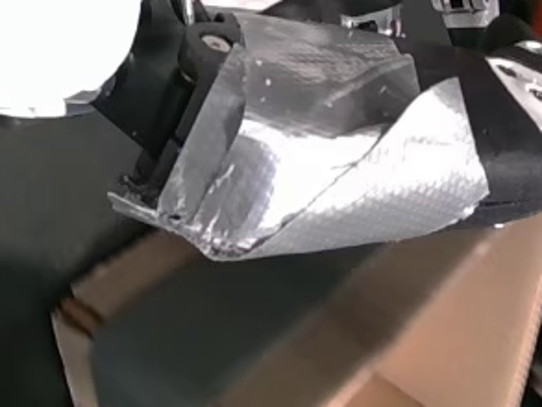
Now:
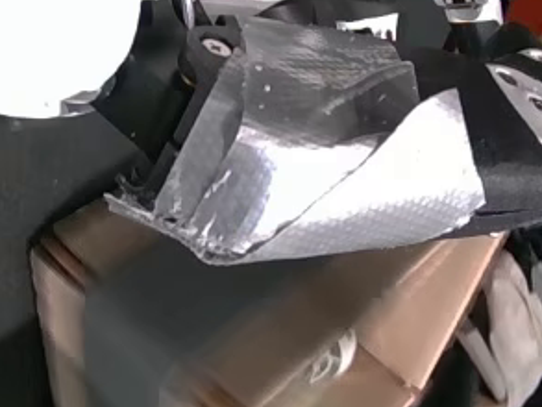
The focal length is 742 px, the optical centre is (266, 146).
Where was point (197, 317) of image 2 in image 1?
[216, 357]
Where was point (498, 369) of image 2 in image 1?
out of view
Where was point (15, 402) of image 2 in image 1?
out of view
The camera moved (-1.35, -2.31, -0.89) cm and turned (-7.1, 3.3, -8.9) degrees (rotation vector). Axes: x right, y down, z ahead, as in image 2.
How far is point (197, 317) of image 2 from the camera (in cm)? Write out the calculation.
Same point in image 1: (216, 357)
Lens distortion: small
With the camera's turn undone = (216, 357) rotated by (7.1, -3.3, 8.9) degrees = (150, 249)
Shift in y = 249 - 317 = -68 px
Pixels from centre = 249 - 146 = 103 px
Depth = (focal length * move down - pixels from centre * move ahead) / shift = (742 * (-2.31) - 103 * (-0.89)) / (-68) = (-1714.02 - (-91.67)) / (-68) = -1622.35 / (-68) = 23.9 cm
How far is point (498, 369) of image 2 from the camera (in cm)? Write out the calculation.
Same point in image 1: out of view, so can't triangulate
Estimated depth: about 183.4 cm
